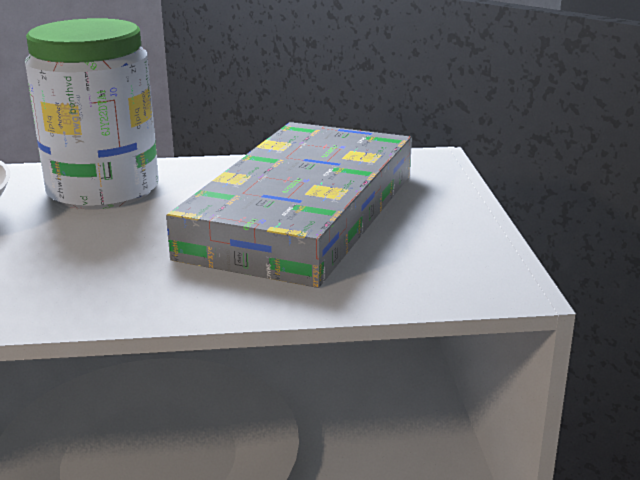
I'm trying to figure out how much farther back the spot at <2, 390> is than the box at pixel <291, 204>. Any idea? Report lengths in meters. Digits only.
Answer: 0.208
I'm trying to figure out how much farther back the spot at <50, 380> is than the jar at pixel <92, 112>. Any idea? Report lengths in meters. Digits only.
Answer: 0.179
I'm trying to figure out how much farther back the spot at <602, 39> is than the spot at <183, 235>. Any idea? Report lengths in meters. Digits only.
Answer: 0.275
I'm trying to figure out how much farther back the spot at <485, 92> is than the spot at <65, 55>. Any idea? Report lengths in meters. Digits only.
Answer: 0.345
